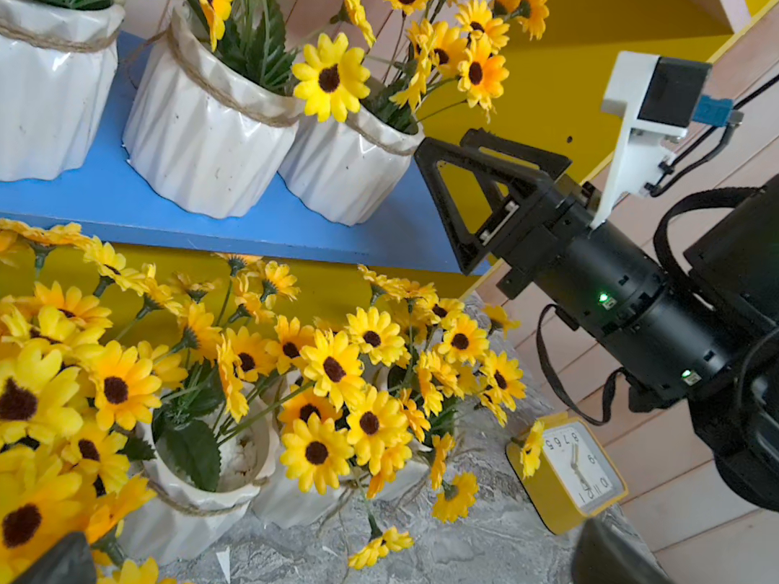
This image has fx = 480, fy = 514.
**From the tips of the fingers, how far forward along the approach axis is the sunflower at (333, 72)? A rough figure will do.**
19 cm along the approach axis.

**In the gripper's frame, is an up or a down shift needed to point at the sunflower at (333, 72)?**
You'd move up.

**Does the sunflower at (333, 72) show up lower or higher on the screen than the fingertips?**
In the picture, the sunflower at (333, 72) appears higher than the fingertips.

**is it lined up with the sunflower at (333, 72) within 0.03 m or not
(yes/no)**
No.

